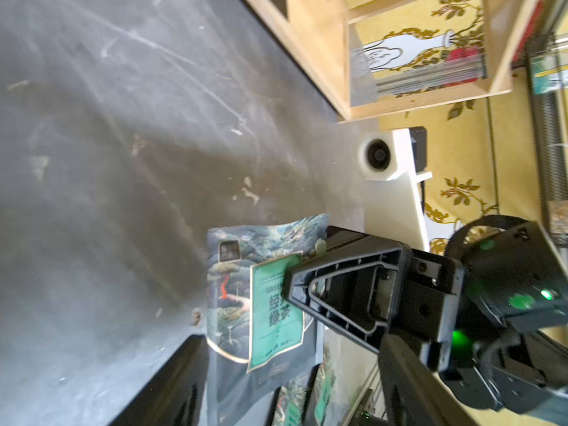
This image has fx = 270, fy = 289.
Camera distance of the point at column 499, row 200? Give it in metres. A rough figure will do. approx. 0.67 m
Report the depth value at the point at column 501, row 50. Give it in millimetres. approx. 269 mm
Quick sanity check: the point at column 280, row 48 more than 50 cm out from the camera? nope
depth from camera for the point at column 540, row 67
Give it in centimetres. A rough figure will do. approx. 57 cm
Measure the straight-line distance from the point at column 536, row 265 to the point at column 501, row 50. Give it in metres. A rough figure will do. approx. 0.22 m
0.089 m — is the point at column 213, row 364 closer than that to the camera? nope
